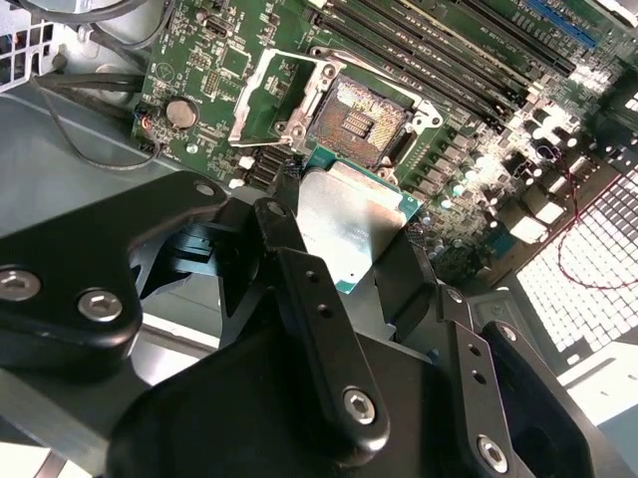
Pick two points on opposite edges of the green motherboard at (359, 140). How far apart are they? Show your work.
Physical size: about 32.7 cm
Opposite edges: (140, 140), (595, 140)
Size in pixels = 595 - 140 = 455 px
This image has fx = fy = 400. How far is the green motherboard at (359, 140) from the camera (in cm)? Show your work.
Depth = focal length * physical size / size in pixels = 400 * 32.7 / 455 = 28.7 cm
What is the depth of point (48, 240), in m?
0.068
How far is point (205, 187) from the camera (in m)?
0.107
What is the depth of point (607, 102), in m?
0.265
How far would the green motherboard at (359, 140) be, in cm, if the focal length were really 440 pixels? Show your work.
Depth = focal length * physical size / size in pixels = 440 * 32.7 / 455 = 31.6 cm
